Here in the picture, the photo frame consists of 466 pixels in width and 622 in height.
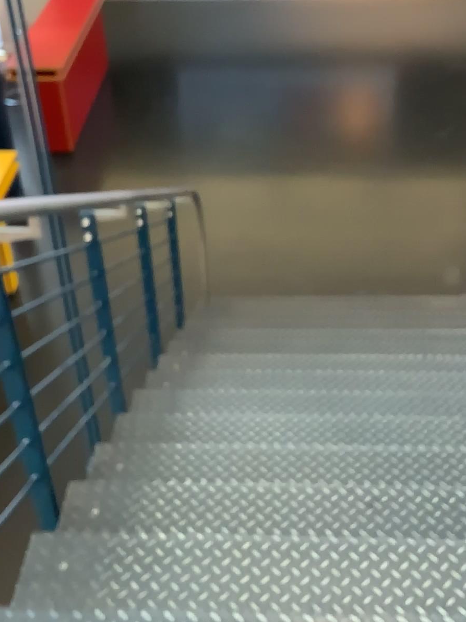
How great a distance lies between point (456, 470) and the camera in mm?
2474

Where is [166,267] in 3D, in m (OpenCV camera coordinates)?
(-0.34, -0.22, 4.33)

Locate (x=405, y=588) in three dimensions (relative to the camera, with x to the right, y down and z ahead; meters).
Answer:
(0.36, 0.57, 1.81)

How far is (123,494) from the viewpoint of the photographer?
2362mm

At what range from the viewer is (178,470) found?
8.28 feet

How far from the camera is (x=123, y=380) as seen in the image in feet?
11.5

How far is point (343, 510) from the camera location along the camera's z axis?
7.32ft

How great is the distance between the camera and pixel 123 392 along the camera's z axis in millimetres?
3424

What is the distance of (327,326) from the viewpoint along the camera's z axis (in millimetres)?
4672

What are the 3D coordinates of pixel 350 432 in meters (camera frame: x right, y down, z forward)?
(0.39, 0.40, 2.85)

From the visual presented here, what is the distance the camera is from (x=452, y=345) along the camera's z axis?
13.9 ft

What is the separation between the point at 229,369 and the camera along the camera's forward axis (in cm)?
386
